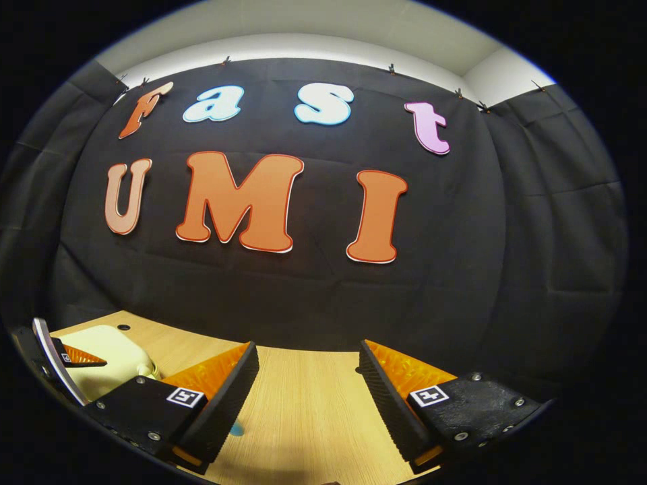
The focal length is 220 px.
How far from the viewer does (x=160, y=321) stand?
22.49 inches

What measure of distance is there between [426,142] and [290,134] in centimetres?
47.2

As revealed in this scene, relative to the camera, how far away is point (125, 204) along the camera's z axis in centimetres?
49.5

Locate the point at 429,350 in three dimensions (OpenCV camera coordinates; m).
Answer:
(0.430, 0.475, 0.676)

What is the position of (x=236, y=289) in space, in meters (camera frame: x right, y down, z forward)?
(-0.252, 0.157, 0.577)

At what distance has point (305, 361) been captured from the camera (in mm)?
575

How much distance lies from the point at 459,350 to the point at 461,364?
0.13 metres

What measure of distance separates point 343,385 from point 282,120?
0.90m

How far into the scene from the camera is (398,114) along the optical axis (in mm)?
610

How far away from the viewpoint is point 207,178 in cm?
53.4

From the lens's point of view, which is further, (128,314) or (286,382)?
(128,314)

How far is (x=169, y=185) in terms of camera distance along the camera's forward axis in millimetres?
522

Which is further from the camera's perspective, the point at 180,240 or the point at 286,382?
the point at 180,240

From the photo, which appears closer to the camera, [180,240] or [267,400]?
[267,400]

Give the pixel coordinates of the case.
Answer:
(119,347)

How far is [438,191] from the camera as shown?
0.64 metres

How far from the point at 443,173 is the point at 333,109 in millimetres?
447

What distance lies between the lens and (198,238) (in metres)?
0.54
